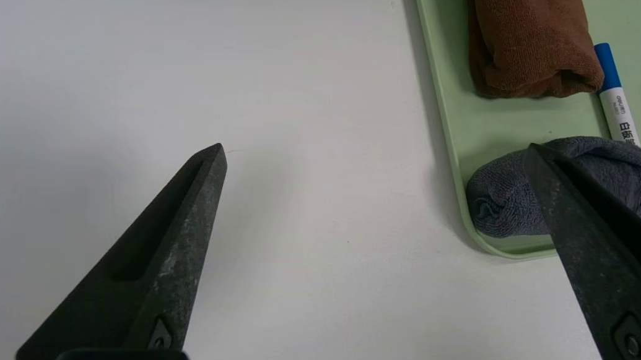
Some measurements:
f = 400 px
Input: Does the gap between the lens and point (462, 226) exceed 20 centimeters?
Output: yes
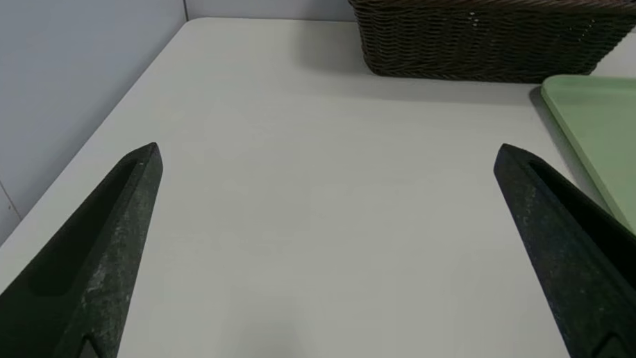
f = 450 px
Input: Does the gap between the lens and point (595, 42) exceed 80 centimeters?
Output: no
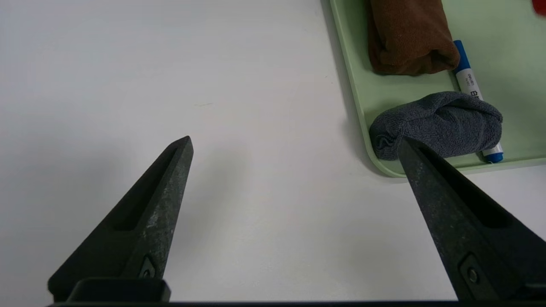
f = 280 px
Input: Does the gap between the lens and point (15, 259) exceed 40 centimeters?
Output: no
